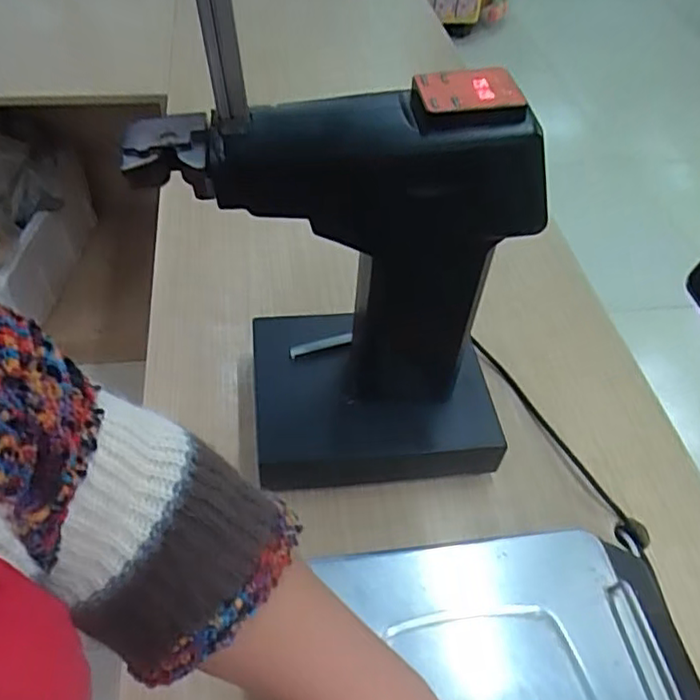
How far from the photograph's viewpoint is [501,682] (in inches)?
17.96

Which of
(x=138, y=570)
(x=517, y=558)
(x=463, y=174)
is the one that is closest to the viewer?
(x=138, y=570)

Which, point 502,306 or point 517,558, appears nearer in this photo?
point 517,558

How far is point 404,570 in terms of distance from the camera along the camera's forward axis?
0.50m

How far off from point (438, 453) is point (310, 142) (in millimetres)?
335

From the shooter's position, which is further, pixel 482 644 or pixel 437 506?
pixel 437 506

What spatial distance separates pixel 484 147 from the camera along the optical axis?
17.54 inches

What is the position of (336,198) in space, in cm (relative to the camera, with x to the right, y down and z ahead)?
(-1.0, -10.7, 44.7)

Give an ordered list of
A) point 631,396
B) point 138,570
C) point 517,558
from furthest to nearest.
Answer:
point 631,396, point 517,558, point 138,570

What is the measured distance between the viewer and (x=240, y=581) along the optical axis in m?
0.33

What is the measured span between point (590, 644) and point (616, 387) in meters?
0.37

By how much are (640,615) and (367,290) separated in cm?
33.8

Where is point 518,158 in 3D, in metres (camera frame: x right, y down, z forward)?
(0.119, -0.136, 0.448)

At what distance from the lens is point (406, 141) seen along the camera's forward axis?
17.63 inches

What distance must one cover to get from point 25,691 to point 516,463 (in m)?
0.55

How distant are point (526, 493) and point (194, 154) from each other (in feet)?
1.54

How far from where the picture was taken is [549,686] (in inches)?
18.04

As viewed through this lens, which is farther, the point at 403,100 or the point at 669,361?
the point at 669,361

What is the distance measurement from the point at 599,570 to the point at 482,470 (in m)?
0.17

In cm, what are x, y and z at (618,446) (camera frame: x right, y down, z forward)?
(32.2, 11.5, 75.6)

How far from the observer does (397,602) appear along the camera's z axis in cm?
48.7

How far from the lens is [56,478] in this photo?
254mm

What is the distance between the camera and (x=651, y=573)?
605 mm
